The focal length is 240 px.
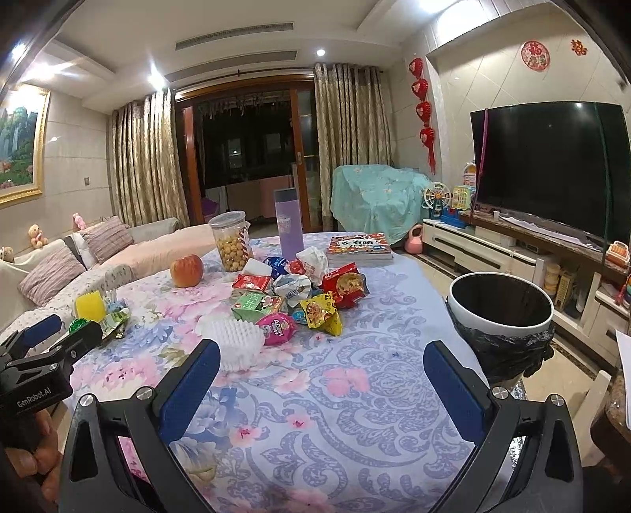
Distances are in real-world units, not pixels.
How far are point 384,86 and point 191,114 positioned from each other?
2.44 meters

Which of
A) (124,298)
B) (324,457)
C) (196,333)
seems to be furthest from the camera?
(124,298)

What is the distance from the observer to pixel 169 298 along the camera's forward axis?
47.3 centimetres

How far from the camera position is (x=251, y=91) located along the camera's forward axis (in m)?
2.34

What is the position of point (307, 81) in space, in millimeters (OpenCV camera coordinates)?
(-157, -2288, 2271)

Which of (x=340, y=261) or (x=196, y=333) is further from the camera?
(x=340, y=261)

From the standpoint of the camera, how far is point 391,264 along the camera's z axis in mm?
565

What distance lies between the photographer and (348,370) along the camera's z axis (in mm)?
268

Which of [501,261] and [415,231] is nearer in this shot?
[501,261]

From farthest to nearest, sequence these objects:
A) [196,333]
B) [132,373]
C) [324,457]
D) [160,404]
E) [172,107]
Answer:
[172,107]
[196,333]
[132,373]
[324,457]
[160,404]

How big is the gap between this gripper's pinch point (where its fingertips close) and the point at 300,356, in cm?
18.7

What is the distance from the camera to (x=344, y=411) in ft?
0.70

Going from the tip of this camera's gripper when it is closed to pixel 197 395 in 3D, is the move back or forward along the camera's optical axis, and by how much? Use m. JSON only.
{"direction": "back", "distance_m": 0.048}

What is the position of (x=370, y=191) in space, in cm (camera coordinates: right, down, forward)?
(45.7, -72.3, 210.7)

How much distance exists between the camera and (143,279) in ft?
2.07

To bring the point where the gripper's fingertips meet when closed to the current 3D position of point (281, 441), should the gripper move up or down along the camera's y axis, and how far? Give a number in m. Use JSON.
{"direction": "down", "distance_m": 0.121}

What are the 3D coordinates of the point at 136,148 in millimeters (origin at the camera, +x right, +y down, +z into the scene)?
(-2194, -1458, 1980)

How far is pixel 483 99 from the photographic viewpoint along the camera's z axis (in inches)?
47.22

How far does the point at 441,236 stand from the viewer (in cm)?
171.3

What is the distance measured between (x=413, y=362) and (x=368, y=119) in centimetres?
299.8

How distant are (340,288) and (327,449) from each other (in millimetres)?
256

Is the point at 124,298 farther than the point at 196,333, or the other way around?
the point at 124,298

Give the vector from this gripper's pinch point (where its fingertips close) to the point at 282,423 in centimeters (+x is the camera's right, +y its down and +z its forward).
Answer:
(-3.9, 11.3, 7.3)

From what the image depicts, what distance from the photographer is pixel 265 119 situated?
3.07 m

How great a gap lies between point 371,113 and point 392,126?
0.33 metres

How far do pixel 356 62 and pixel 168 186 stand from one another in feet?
8.84

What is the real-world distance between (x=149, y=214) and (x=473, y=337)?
3157mm
